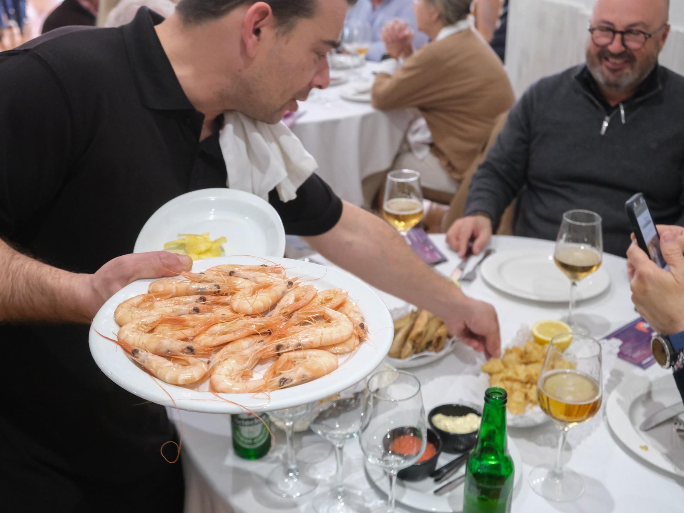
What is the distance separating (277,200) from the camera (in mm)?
1600

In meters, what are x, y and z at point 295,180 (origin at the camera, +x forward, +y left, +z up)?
(1.56, 0.12, 0.19)

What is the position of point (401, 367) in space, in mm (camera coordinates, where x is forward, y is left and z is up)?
(1487, -140, -261)

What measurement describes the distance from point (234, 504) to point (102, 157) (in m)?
0.72

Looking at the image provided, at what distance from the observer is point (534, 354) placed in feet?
4.79

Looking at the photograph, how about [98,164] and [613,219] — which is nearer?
[98,164]

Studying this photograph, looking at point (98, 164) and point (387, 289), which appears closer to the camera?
point (98, 164)

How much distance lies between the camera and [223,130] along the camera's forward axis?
1467 mm

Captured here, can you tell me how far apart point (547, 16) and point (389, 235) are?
4.10 m

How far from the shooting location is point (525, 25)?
558cm

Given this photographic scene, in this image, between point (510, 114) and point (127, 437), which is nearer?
point (127, 437)

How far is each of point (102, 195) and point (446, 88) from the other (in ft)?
9.99

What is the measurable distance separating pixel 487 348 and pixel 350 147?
101 inches

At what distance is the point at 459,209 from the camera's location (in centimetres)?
322

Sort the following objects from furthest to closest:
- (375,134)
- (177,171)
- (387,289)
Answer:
(375,134), (387,289), (177,171)

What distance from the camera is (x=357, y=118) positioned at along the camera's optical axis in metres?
3.87

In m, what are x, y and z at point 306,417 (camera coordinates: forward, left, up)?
(1.24, 0.07, -0.32)

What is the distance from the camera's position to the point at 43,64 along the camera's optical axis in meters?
1.19

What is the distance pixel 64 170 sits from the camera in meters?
1.23

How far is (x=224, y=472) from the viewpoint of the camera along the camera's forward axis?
1.22 meters

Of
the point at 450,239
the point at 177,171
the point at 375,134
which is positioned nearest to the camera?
the point at 177,171

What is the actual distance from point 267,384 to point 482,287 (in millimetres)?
1118

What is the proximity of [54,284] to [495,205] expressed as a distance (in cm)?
200
